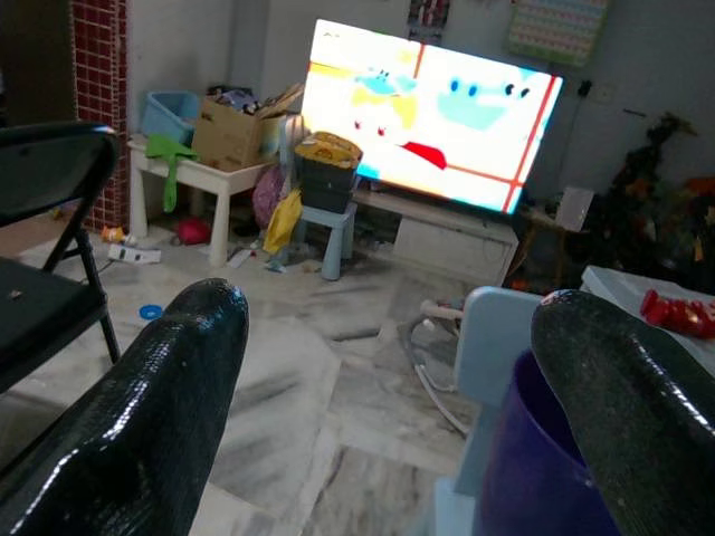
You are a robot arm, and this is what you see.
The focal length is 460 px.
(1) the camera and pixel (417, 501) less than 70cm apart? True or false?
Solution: False.
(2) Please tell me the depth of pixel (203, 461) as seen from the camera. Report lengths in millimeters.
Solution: 79mm.
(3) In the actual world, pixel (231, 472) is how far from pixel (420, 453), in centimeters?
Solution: 48.4cm.
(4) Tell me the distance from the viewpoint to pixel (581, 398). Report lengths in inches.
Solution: 3.2in.
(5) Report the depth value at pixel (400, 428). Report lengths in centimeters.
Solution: 126.4cm.
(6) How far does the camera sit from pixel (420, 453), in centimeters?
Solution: 119.6cm.
